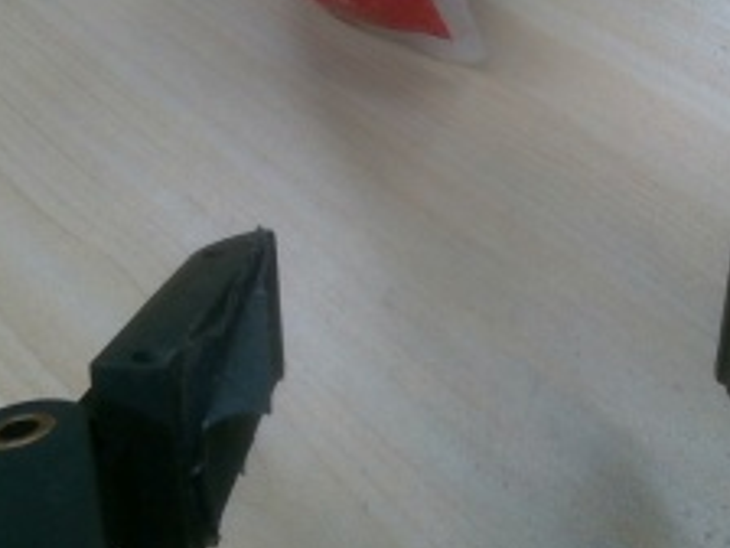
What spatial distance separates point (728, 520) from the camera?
12.2cm

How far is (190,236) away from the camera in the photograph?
16.0 centimetres

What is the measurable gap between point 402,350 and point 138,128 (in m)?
0.087

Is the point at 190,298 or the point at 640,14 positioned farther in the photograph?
the point at 640,14

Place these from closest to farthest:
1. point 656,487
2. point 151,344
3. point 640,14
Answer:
point 151,344 < point 656,487 < point 640,14

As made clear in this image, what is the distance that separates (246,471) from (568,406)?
0.201 feet

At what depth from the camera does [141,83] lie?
7.22 inches

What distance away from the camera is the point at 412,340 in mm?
143

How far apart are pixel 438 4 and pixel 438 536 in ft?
0.363

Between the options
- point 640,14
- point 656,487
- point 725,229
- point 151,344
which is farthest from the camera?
point 640,14

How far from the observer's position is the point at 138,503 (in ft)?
0.229

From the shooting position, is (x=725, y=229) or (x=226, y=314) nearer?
(x=226, y=314)

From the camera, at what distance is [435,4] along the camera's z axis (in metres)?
0.156

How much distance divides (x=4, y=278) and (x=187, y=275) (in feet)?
0.301

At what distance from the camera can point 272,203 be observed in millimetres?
162

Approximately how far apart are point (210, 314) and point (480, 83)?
0.392 ft

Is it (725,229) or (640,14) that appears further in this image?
(640,14)

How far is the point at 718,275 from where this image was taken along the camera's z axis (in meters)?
0.144

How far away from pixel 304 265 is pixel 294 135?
3.6 centimetres

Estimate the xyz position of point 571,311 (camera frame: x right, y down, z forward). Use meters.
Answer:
(0.043, 0.008, 0.143)

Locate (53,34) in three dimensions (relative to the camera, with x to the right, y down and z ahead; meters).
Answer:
(-0.083, -0.065, 0.195)

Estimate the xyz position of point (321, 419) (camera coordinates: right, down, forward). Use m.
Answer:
(-0.008, 0.027, 0.138)

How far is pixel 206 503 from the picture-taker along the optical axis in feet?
0.237
